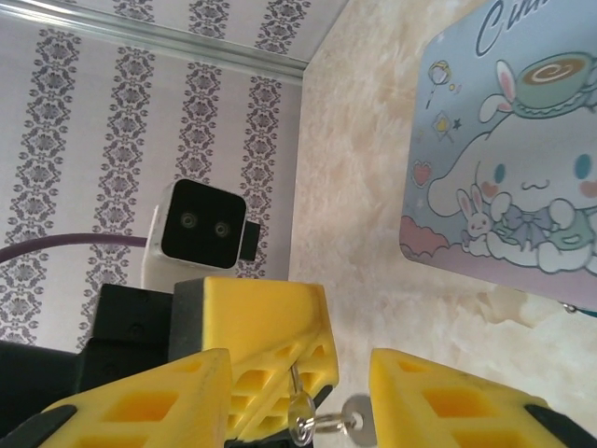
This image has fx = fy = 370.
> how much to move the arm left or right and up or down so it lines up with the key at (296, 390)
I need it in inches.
0.1 inches to the left; 0.9 inches down.
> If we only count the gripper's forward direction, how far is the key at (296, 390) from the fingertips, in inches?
Roughly 0.5 inches.
